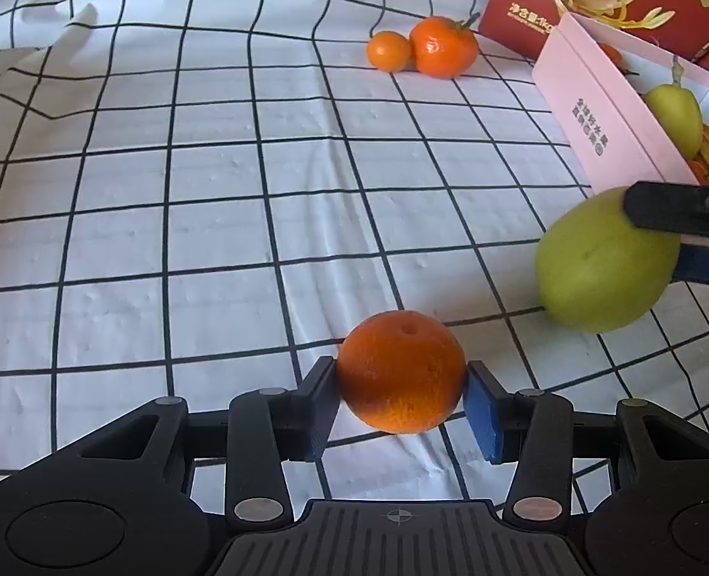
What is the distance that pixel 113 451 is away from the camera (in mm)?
78

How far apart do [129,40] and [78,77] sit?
40mm

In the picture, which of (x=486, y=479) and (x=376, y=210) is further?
(x=376, y=210)

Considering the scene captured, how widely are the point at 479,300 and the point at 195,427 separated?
14.6 centimetres

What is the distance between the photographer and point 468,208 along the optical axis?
236 millimetres

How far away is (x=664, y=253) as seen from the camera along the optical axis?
0.163m

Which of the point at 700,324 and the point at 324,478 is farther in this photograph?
the point at 700,324

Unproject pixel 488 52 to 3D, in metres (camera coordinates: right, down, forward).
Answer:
(0.109, -0.196, 0.349)

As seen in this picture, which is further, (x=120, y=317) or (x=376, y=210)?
(x=376, y=210)

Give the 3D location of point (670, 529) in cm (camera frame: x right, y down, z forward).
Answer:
(4.4, 3.6, 5.0)

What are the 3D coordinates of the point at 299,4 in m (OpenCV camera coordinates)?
(-0.041, -0.190, 0.279)

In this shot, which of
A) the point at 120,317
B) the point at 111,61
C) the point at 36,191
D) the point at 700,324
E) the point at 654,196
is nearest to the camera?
the point at 654,196

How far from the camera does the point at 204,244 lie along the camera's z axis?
0.195 m

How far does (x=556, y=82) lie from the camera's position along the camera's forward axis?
30.1 centimetres

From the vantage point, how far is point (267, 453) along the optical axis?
79 millimetres

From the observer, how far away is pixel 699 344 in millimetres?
214

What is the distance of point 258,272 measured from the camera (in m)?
0.192

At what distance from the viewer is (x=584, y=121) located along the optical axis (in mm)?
274

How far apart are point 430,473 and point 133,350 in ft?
0.383

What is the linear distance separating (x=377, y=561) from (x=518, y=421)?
5.4 cm

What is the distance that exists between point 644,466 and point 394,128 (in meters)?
0.233

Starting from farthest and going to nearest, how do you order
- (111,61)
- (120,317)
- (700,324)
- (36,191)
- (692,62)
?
(692,62)
(111,61)
(700,324)
(36,191)
(120,317)

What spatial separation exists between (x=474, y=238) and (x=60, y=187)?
0.206m
